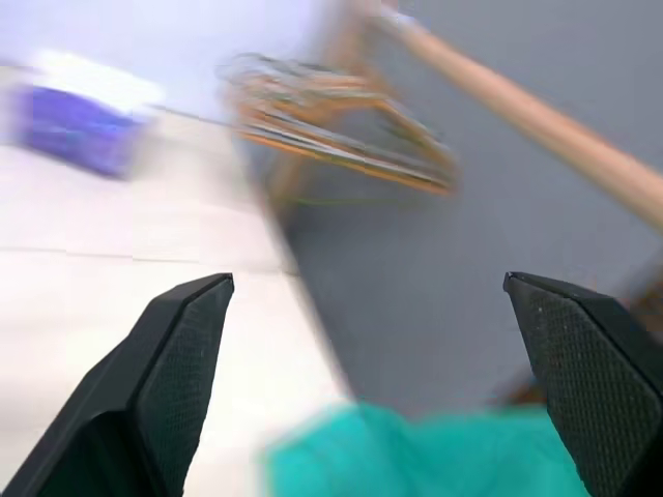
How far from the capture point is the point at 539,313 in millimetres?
91

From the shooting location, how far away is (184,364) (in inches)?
2.93

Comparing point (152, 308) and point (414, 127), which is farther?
point (414, 127)

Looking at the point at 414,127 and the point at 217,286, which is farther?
the point at 414,127

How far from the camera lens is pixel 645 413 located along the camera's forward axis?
6.1 centimetres

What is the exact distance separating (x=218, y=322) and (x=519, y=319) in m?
0.074

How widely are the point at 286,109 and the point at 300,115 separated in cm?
2.4

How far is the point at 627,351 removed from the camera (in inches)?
2.59

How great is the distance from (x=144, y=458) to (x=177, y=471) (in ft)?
0.041

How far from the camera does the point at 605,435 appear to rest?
68 millimetres

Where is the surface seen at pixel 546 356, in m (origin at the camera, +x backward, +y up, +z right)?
(-0.087, -0.023, 0.047)

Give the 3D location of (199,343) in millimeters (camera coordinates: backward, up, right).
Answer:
(-83, -19, -26)

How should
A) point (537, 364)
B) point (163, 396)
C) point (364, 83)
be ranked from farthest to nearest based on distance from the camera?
point (364, 83) > point (537, 364) > point (163, 396)

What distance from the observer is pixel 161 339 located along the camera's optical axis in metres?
0.069

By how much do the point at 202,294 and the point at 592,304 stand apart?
0.077 m

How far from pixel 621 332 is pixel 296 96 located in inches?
19.07

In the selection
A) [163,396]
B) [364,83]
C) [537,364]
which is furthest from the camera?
[364,83]

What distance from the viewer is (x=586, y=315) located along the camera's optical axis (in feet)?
0.244

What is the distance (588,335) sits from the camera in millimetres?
72

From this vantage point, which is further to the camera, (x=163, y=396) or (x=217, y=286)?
(x=217, y=286)

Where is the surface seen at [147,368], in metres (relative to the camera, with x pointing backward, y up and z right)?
(-0.064, -0.019, -0.028)

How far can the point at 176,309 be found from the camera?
0.077m
